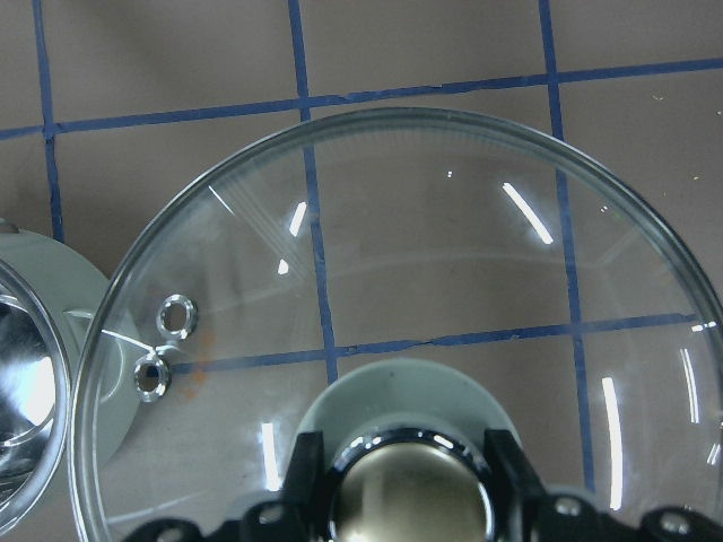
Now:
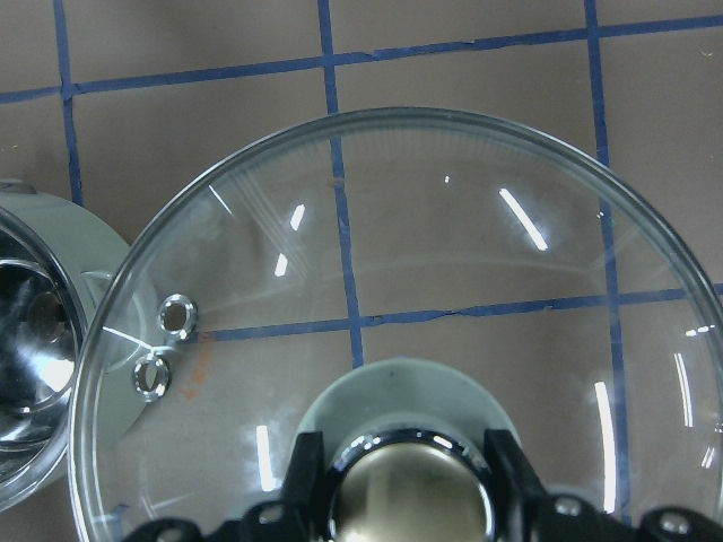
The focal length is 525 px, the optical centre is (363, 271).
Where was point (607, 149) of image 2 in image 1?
[567, 186]
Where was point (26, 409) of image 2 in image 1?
[6, 443]
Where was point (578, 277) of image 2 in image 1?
[543, 307]
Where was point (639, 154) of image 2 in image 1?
hidden
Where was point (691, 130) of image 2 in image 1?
[645, 168]
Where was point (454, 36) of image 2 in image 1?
[423, 81]
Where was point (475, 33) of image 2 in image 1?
[442, 78]
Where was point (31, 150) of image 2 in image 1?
[12, 187]
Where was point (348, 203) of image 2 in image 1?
[323, 239]
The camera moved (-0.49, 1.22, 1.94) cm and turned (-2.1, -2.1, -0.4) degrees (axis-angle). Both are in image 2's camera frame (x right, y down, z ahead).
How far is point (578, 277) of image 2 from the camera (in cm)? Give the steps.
Match in image 1: (543, 307)
Lens distortion: small
Corrected for the turn = (543, 307) rotated by (2.1, 2.1, 0.4) degrees = (564, 289)
Disparity in x = 564 - 578 = -14 px
Pixels from centre = 564 - 363 = 201 px
Depth = (focal length * move right - pixels from centre * move ahead) / disparity = (525 * (-0.49) - 201 * 1.94) / (-14) = (-257.25 - 389.94) / (-14) = -647.19 / (-14) = 46.2 cm
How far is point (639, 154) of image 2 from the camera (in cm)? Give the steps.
Match in image 1: hidden, so can't triangulate
Depth by eye ~ 46.5 cm
